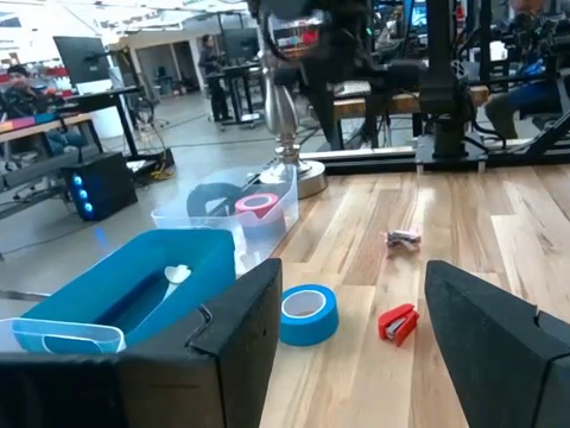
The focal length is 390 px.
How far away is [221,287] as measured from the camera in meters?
0.420

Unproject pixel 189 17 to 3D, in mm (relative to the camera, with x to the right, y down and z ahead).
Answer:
(-1187, -2462, 4945)

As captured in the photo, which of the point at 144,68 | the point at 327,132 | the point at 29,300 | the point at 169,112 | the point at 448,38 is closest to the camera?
the point at 327,132

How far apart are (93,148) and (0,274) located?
4.595 ft

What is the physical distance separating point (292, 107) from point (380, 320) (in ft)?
1.490

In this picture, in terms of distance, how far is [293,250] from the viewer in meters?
0.531

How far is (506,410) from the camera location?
65 millimetres

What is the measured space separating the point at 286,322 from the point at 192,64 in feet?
18.577

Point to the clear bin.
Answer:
(274, 202)

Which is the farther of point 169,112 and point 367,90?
point 169,112

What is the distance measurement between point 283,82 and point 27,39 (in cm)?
450.8

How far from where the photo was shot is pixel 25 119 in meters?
3.360

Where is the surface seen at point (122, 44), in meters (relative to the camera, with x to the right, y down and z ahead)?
(-1.817, -1.908, 4.514)

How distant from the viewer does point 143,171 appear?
4483 millimetres

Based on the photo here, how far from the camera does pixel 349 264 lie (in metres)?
0.469

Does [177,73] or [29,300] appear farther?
[177,73]

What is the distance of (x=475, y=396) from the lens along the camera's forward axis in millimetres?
76

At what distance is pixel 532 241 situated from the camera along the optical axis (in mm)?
435
